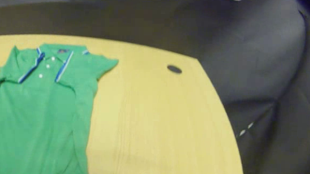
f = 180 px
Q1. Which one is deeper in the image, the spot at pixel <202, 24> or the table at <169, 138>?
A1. The spot at pixel <202, 24> is deeper.

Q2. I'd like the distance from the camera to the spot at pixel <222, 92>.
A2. Roughly 72.0 centimeters.

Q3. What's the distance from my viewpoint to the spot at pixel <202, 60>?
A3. 72.3 centimeters from the camera.

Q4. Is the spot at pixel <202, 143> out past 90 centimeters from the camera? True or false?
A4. False.

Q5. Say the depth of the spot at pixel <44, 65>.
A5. 40.3 centimeters.

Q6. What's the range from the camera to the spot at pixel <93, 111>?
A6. About 32.6 centimeters.

